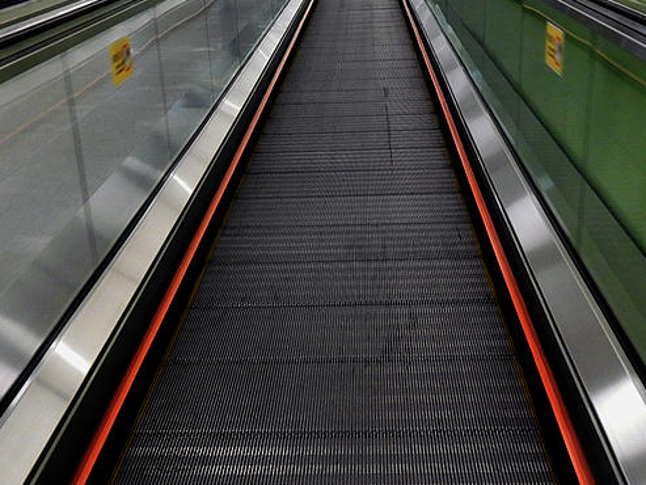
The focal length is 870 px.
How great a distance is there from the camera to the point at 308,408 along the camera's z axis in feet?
10.7

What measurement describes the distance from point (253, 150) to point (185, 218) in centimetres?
197

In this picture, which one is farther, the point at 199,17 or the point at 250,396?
the point at 199,17

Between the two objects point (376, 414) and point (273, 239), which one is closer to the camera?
point (376, 414)

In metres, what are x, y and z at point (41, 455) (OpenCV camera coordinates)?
(-0.84, 0.63, 2.60)

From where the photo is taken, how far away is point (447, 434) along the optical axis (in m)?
3.04

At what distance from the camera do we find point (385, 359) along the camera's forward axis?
354 centimetres

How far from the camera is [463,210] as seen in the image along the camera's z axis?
5.09 m

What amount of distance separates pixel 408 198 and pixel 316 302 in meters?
1.47

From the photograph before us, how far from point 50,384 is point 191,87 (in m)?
3.33

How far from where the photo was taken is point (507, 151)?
4.92 metres

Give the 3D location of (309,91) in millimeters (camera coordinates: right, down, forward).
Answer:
(-122, -1420, 8141)

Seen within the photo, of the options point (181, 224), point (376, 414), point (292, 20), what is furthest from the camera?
point (292, 20)

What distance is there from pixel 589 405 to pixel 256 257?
223cm

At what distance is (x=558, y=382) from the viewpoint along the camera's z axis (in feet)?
10.0

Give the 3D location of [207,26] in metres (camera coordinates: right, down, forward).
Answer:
(-0.85, -1.59, 6.40)

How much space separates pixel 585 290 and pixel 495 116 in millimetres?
2571

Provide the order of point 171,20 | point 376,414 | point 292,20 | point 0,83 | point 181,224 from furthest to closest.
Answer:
point 292,20, point 171,20, point 181,224, point 376,414, point 0,83

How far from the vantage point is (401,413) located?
126 inches

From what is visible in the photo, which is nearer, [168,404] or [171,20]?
[168,404]

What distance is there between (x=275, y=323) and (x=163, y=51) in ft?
6.81

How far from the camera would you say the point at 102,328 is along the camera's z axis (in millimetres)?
3303

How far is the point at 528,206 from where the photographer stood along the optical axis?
4128mm
